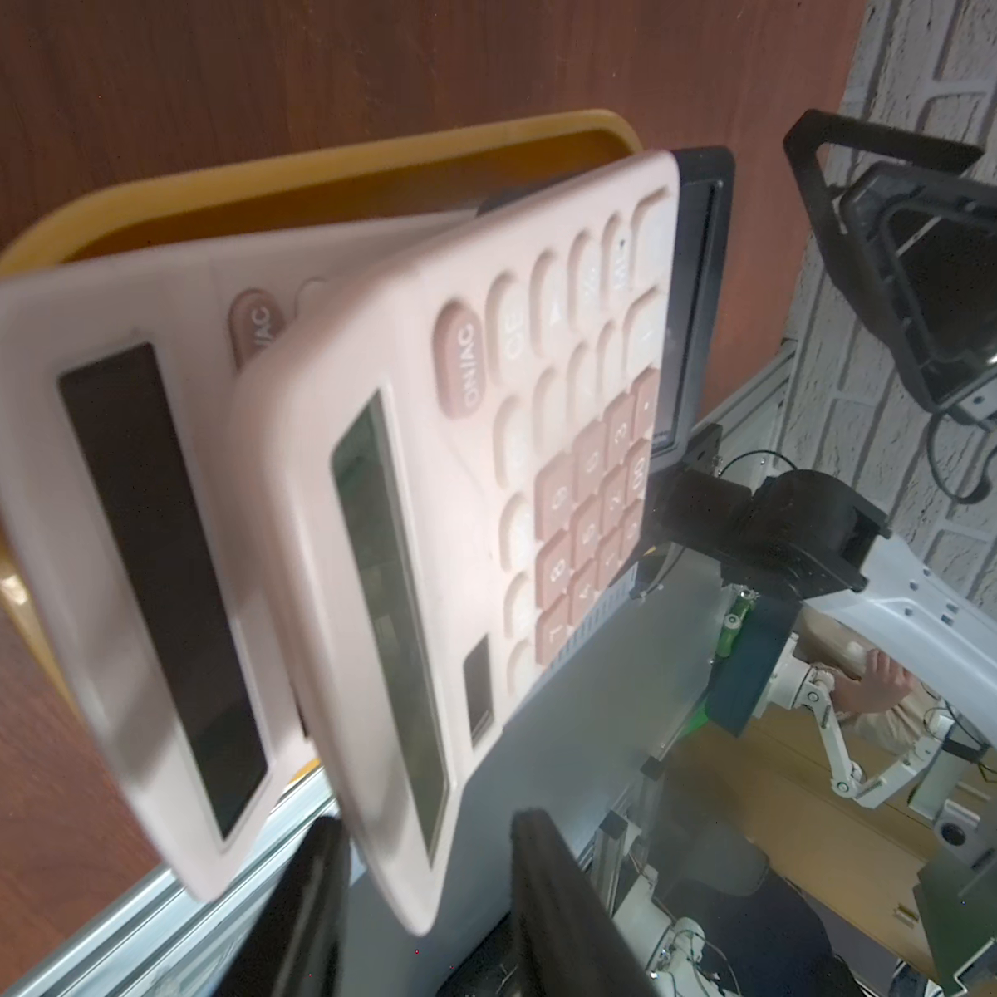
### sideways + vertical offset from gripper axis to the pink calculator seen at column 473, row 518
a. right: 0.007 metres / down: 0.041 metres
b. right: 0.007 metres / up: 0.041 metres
b

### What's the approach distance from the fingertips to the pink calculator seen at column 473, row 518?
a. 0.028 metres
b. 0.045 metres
a

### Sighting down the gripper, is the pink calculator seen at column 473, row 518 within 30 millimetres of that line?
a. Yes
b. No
b

